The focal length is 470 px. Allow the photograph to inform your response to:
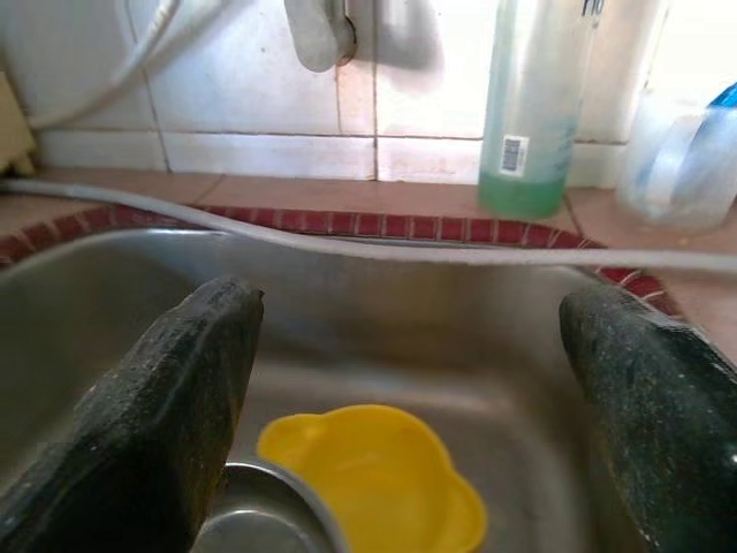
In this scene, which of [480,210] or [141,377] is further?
[480,210]

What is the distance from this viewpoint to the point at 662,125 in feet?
0.911

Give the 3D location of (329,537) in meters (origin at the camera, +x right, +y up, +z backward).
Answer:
(-0.016, -0.123, -0.209)

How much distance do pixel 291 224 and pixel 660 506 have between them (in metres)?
0.295

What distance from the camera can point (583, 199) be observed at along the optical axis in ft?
1.143

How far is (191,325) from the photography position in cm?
7.3

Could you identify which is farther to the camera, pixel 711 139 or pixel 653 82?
pixel 653 82

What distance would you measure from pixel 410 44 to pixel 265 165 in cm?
15.7

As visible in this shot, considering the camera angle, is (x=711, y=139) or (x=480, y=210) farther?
(x=480, y=210)

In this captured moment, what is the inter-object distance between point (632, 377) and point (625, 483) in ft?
0.057

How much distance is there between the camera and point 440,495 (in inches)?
10.39

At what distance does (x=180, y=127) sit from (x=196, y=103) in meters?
0.028

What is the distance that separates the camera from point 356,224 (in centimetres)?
33.3

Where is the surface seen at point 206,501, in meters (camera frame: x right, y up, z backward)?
(-0.026, -0.038, -0.073)

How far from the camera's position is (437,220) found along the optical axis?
13.01 inches

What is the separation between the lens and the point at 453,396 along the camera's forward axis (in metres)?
0.360

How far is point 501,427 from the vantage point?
1.120 feet

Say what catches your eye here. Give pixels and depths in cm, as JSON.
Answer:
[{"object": "steel bowl", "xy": [259, 520], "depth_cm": 25.0}]
